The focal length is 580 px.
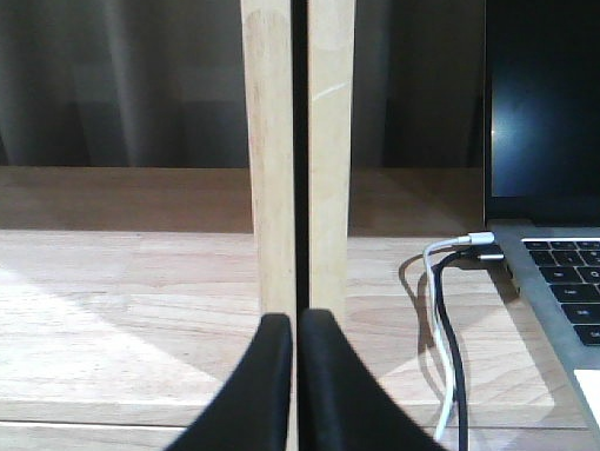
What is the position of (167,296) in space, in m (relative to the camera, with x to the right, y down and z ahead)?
(-0.088, 0.047, 0.387)

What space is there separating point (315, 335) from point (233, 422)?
0.094 ft

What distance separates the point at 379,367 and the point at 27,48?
49.9 centimetres

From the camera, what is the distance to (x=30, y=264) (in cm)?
42.1

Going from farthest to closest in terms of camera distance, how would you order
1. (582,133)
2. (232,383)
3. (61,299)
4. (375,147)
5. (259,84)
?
(375,147) > (582,133) > (61,299) > (259,84) > (232,383)

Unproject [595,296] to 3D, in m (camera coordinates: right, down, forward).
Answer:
(0.183, 0.044, 0.365)

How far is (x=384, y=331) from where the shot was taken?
0.36 metres

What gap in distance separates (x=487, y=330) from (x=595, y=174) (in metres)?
0.17

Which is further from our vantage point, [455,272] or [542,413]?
[455,272]

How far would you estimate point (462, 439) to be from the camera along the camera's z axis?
11.84 inches

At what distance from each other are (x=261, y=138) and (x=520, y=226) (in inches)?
11.30

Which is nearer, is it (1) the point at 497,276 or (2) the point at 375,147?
(1) the point at 497,276

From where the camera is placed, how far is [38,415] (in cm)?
31.9

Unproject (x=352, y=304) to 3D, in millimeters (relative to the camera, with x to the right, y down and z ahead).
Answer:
(34, 52, 383)

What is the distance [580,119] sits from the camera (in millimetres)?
436

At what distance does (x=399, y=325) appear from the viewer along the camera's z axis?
364 millimetres

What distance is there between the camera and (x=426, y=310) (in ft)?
1.23

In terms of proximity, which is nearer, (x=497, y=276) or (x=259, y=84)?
(x=259, y=84)

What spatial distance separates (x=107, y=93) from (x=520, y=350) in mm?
492

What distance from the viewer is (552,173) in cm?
44.0

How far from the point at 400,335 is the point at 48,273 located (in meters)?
0.25

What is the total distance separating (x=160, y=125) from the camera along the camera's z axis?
2.106 ft

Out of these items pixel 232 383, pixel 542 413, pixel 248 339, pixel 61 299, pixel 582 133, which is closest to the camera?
pixel 232 383
